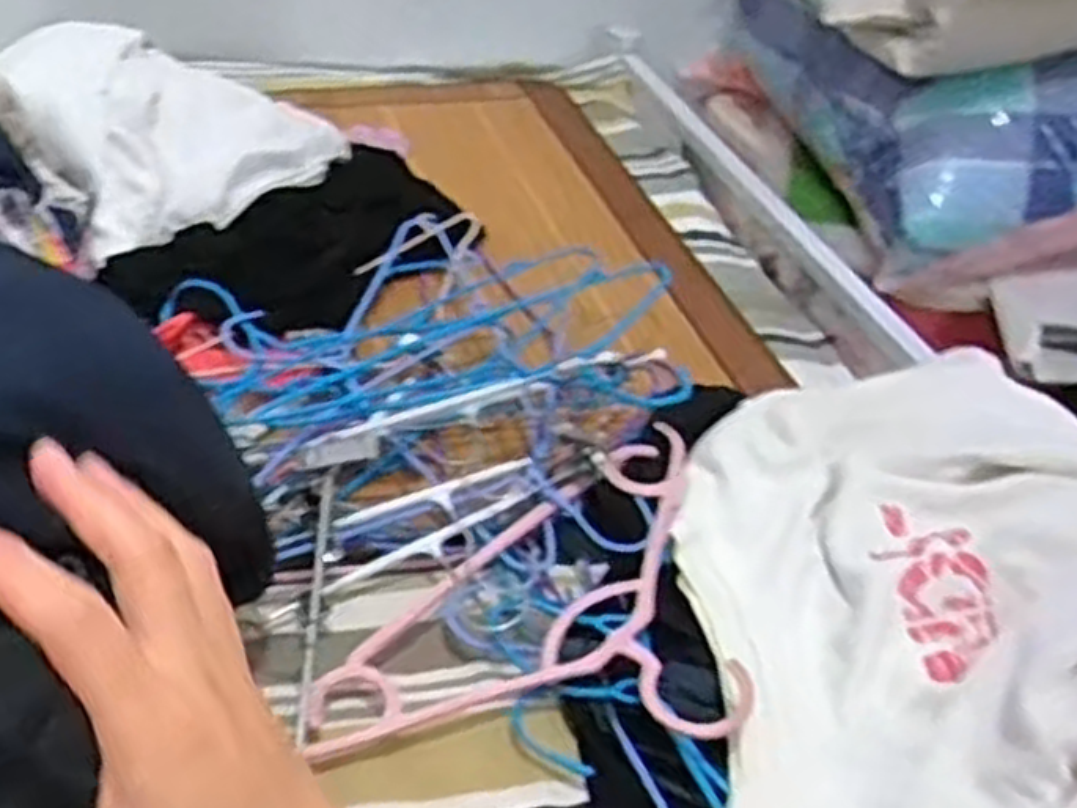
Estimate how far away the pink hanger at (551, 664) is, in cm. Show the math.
Edge pixels: (305, 698), (752, 695)
True size ≈ 29.6 cm
Size in the image = sqrt((752 - 305)^2 + (698 - 695)^2) = 447 px
Focal length ≈ 1100 px
Distance from the camera = focal length * true size / size in the image = 1100 * 29.6 / 447 = 72.8 cm
